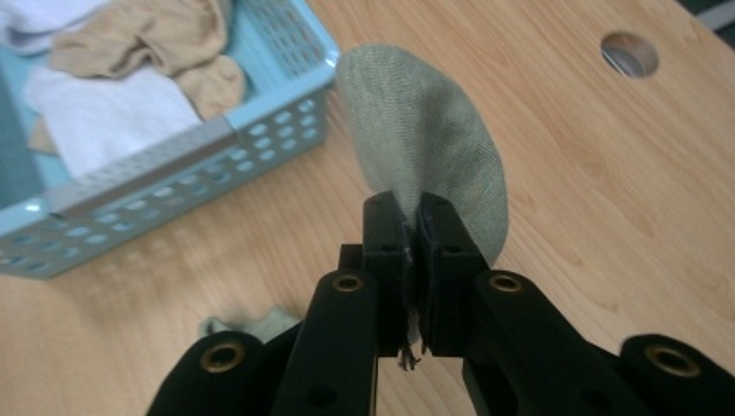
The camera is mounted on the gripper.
what depth is point 77,377 at
Options: 42.5 cm | 20.2 cm
20.2 cm

How far from point 477,99 is point 526,177?
Options: 4.4 cm | 2.7 cm | 11.4 cm | 7.1 cm
7.1 cm

Find the depth of point 512,23.
Options: 98.8 cm | 174.0 cm | 31.8 cm | 56.0 cm
31.8 cm

From this vantage point, how far off is point 477,99?
Options: 130.3 cm | 277.6 cm | 28.7 cm | 61.1 cm
28.7 cm

What distance separates point 340,39 from the camera?
Options: 29.8 cm | 15.4 cm | 58.0 cm
29.8 cm

